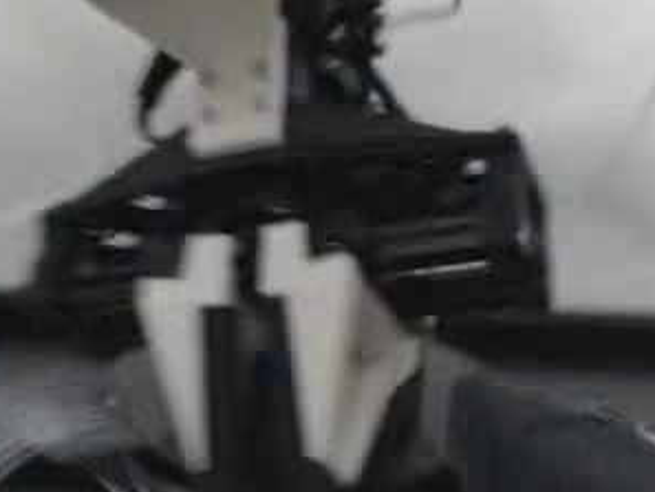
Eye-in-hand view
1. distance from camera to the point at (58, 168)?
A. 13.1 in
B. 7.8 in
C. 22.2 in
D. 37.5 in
D
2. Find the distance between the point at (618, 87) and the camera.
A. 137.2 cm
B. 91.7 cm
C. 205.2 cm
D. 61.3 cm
B
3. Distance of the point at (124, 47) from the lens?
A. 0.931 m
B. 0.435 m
A
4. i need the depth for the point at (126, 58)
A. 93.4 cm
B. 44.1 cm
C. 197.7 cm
A
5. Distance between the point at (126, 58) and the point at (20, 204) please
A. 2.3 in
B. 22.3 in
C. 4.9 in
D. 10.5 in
C
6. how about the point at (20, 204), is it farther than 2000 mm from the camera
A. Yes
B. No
B
